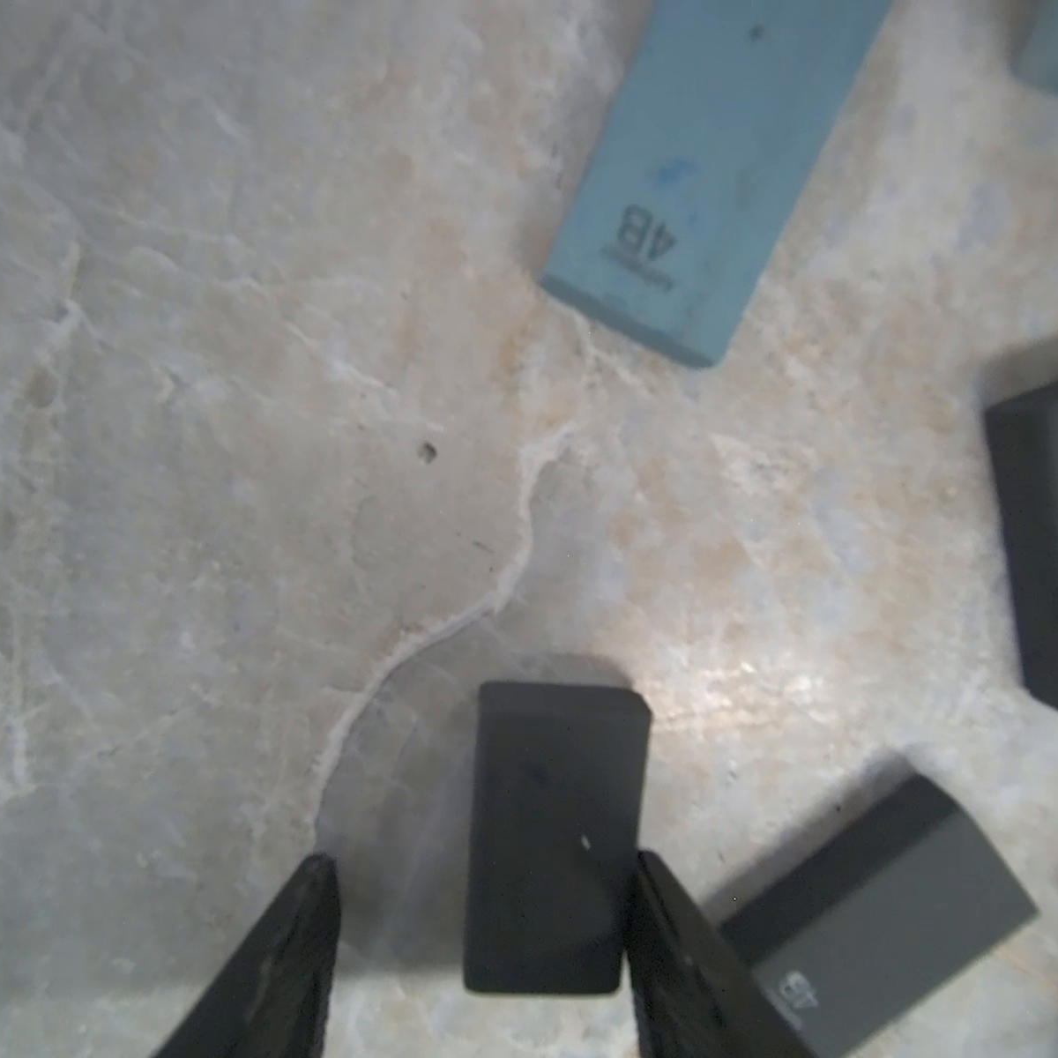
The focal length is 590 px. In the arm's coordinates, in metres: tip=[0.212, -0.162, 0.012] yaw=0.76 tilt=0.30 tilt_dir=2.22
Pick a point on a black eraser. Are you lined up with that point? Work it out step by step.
Black eraser: at (553, 843)
Where the gripper would land: (485, 873)
Offset right in the image ≈ 0.010 m
Offset up in the image ≈ 0.011 m
Image right, in the arm's axes = (cos(yaw), sin(yaw)) = (cos(0.76), sin(0.76)) = (0.725, 0.689)
Image up, in the arm's axes = (-sin(yaw), cos(yaw)) = (-0.689, 0.725)
Move = offset right × image right + offset up × image up = 0.010 × (0.725, 0.689) + 0.011 × (-0.689, 0.725) = (0.000, 0.015) m
Goal = tip + move = (0.212, -0.162) + (0.000, 0.015) = (0.212, -0.147) m
Distance to move = √(0.000² + 0.015²) = 0.015 m
Lined up (within 0.02 m)? 0.015 < 0.02, so yes
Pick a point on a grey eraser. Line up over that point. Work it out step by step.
Grey eraser: at (877, 916)
Where the gripper would land: (485, 873)
Offset right in the image ≈ 0.060 m
Offset up in the image ≈ -0.003 m
Image right, in the arm's axes = (cos(yaw), sin(yaw)) = (cos(0.76), sin(0.76)) = (0.725, 0.689)
Image up, in the arm's axes = (-sin(yaw), cos(yaw)) = (-0.689, 0.725)
Move = offset right × image right + offset up × image up = 0.060 × (0.725, 0.689) + (-0.003) × (-0.689, 0.725) = (0.046, 0.039) m
Goal = tip + move = (0.212, -0.162) + (0.046, 0.039) = (0.258, -0.123) m
Distance to move = √(0.046² + 0.039²) = 0.060 m
Lined up already (within 0.02 m)? 0.060 ≥ 0.02, so no
